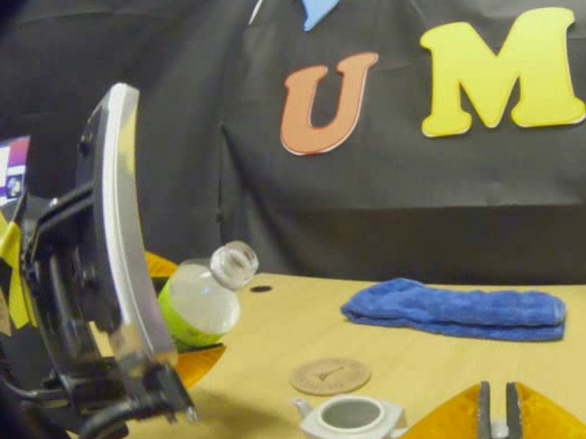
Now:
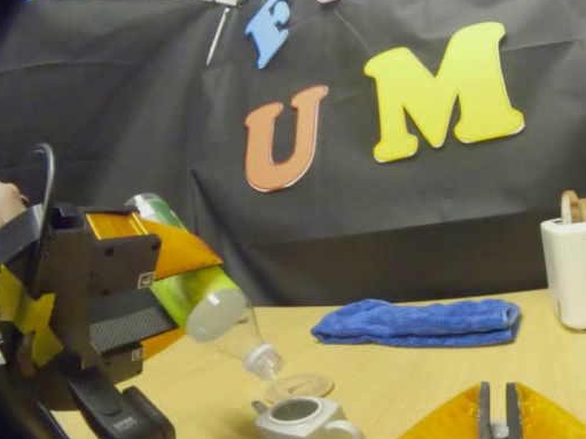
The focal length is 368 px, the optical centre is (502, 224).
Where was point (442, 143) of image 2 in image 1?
[497, 124]
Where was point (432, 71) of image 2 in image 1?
[494, 50]
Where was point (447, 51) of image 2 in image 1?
[512, 31]
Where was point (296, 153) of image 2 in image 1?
[338, 118]
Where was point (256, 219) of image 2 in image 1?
[287, 182]
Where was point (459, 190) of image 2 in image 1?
[510, 175]
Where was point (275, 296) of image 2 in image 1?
[298, 264]
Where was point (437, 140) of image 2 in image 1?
[492, 120]
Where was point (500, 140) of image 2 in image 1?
[559, 128]
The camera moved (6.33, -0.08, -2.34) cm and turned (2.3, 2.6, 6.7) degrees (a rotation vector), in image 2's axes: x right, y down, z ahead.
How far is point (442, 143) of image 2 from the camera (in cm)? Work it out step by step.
Match in image 1: (497, 124)
Lens distortion: too large to triangulate
Depth by eye ~ 80.0 cm
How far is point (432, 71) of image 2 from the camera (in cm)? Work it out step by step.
Match in image 1: (494, 50)
Lens distortion: too large to triangulate
Depth by eye ~ 81.3 cm
